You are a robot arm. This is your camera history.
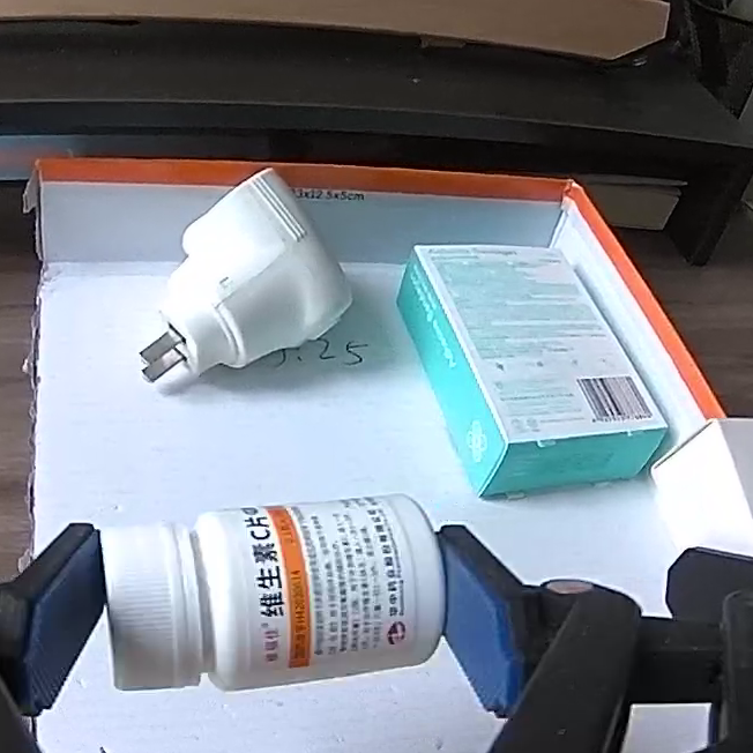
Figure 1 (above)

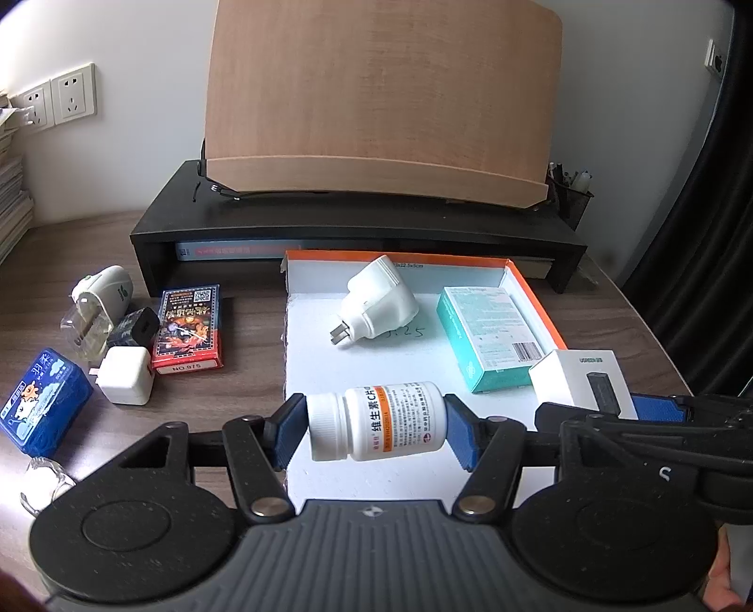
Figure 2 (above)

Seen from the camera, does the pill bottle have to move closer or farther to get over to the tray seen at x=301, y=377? farther
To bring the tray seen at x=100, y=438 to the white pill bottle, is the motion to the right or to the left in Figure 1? right
